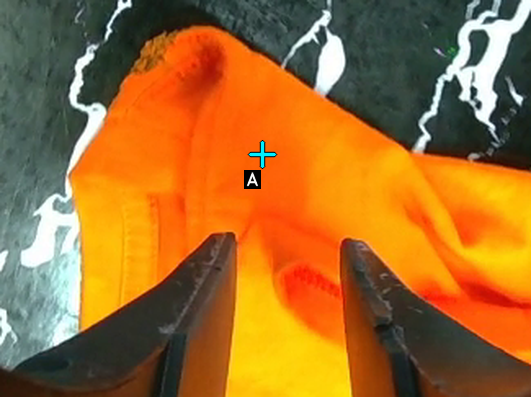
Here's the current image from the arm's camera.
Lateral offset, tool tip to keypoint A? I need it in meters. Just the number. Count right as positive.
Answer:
-0.008
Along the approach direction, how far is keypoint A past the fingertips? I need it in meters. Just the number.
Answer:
0.041
